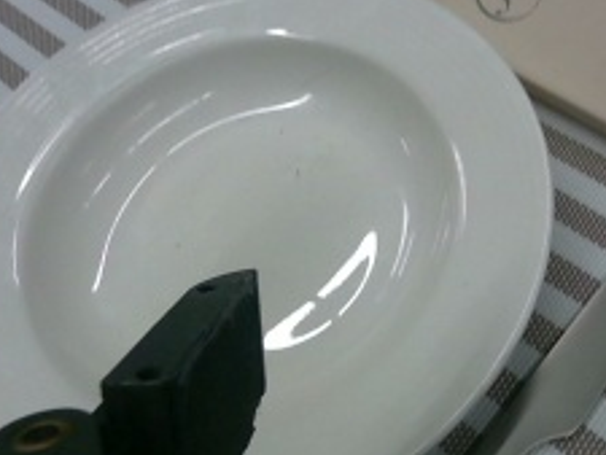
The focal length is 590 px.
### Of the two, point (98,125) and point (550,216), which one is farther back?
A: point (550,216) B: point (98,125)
B: point (98,125)

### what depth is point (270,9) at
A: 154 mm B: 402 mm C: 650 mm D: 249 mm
D: 249 mm

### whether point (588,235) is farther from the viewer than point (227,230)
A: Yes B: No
B: No

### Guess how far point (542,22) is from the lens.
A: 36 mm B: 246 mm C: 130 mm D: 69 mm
B: 246 mm

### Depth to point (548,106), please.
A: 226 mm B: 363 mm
A: 226 mm

